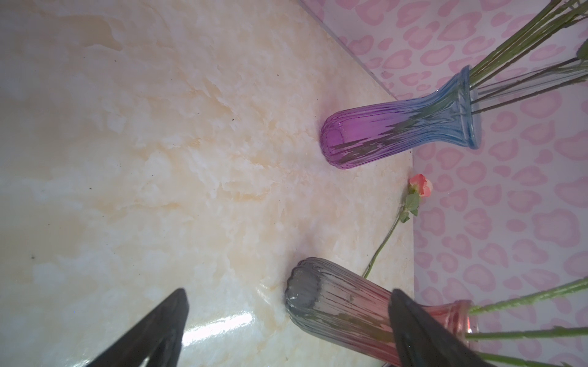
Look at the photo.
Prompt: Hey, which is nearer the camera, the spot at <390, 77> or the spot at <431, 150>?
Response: the spot at <390, 77>

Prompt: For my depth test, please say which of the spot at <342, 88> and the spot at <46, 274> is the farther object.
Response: the spot at <342, 88>

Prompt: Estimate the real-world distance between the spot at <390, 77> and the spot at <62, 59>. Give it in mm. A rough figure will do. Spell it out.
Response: seven hundred two millimetres

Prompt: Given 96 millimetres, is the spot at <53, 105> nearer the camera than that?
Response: no

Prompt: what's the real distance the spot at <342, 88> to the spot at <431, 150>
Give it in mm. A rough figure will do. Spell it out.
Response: five hundred millimetres

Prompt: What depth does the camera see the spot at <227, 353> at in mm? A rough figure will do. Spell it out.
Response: two hundred fifty-eight millimetres

